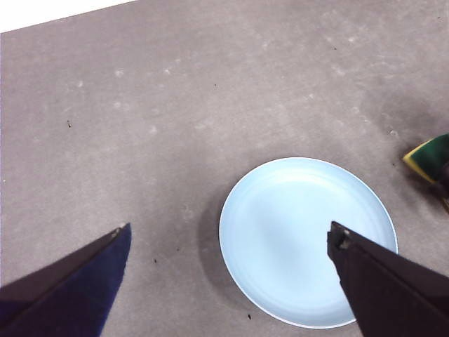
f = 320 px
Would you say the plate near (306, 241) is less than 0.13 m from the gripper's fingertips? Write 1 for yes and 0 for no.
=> 0
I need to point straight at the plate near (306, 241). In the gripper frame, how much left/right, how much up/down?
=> right: 0.093 m and down: 0.144 m
